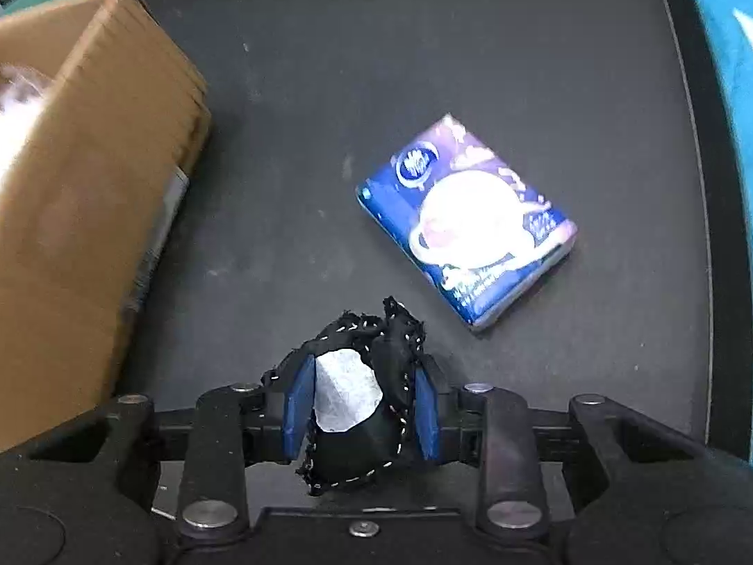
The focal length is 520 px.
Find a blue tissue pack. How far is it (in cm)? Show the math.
Pixel: (459, 212)
Endpoints: (416, 263), (515, 173)
Apparent size = √((515 - 416)² + (263 - 173)²) = 134 px
Physical size ≈ 4.9 cm
Distance from the camera = focal length × physical size / apparent size = 520 × 4.9 / 134 = 19.0 cm
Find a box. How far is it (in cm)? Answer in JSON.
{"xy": [27, 350], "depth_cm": 15.6}
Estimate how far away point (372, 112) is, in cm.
24.2
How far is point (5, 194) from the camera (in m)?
0.147
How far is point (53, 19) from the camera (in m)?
0.211
